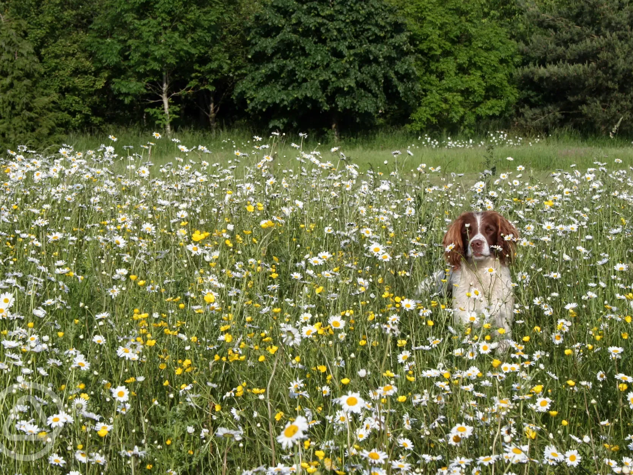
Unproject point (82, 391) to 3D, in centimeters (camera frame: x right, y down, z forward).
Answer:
(-91, 60, 270)

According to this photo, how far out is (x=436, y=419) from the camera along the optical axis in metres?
2.24

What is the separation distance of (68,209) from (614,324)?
12.4ft

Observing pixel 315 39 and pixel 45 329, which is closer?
pixel 45 329

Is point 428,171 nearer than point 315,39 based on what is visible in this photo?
Yes

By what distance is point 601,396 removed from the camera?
281 cm

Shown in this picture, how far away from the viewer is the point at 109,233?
421 centimetres

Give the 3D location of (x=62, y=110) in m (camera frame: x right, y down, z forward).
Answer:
(-9.79, -4.89, 26.75)

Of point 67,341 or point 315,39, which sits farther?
point 315,39

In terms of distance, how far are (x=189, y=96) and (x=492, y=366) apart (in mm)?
29360

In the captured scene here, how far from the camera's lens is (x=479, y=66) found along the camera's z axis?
27011 mm

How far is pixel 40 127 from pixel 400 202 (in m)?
12.8

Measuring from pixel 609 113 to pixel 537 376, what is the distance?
78.2 ft

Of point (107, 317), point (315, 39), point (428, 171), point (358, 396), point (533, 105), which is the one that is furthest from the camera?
point (533, 105)

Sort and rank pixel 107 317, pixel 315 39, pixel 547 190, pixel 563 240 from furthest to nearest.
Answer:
pixel 315 39, pixel 547 190, pixel 563 240, pixel 107 317

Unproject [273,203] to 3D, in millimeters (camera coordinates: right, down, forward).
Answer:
(-342, -269, 5538)

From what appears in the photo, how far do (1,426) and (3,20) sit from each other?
16219 mm

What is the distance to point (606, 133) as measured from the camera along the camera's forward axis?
24.8 metres

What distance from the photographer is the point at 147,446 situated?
2.40 m

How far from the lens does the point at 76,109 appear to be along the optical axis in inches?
1047

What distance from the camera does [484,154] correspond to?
14167mm

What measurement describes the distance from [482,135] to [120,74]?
50.3 feet

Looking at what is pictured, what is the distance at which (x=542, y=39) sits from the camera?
27099mm
